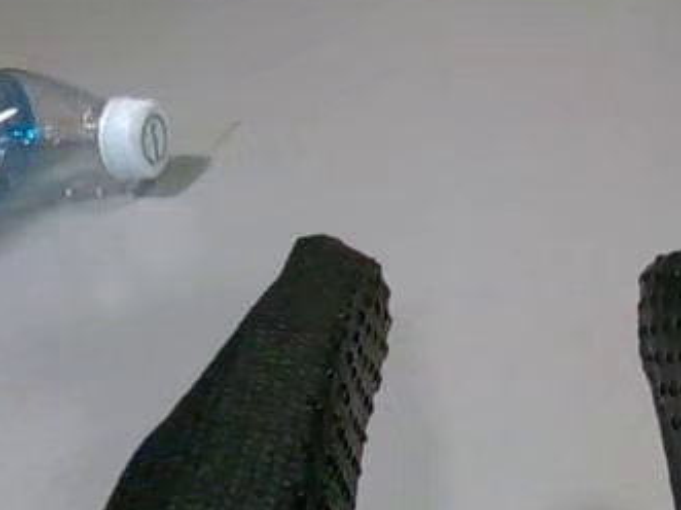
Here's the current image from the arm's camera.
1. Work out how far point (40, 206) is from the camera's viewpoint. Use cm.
33.0
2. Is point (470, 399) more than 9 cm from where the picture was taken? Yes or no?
Yes
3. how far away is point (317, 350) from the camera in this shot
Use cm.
7.5
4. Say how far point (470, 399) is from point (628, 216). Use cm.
10.2
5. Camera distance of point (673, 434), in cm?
8.9
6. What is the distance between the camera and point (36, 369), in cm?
25.3
